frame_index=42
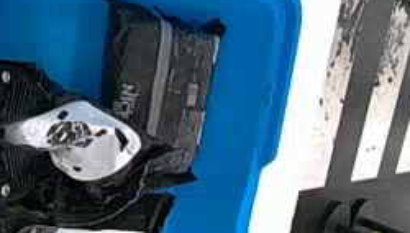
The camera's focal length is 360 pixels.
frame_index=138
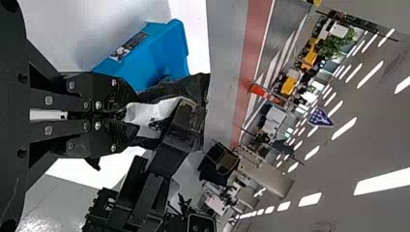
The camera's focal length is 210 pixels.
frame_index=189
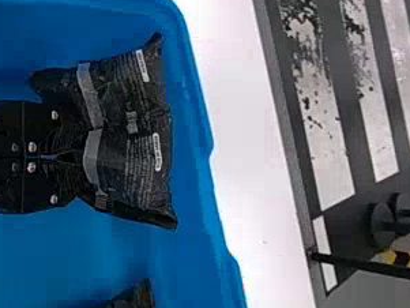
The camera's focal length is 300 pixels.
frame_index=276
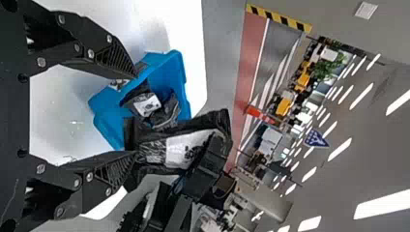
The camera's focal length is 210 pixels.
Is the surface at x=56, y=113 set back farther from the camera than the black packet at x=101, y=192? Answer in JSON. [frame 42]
{"value": false}
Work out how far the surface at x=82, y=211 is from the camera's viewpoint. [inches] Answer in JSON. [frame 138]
{"value_in": 80}
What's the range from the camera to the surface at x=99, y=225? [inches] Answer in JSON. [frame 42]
{"value_in": 8}
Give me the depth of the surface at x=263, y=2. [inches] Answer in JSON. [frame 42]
{"value_in": 9}
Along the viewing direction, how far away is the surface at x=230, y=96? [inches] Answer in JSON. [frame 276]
{"value_in": 147}
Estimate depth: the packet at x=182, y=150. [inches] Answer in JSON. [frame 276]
{"value_in": 9}
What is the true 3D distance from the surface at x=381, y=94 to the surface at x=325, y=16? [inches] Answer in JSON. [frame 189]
{"value_in": 33}
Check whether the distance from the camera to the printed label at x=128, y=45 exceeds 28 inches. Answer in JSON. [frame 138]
{"value": false}
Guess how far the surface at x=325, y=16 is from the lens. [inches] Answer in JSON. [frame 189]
{"value_in": 80}
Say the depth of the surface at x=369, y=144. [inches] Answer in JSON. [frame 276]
{"value_in": 165}
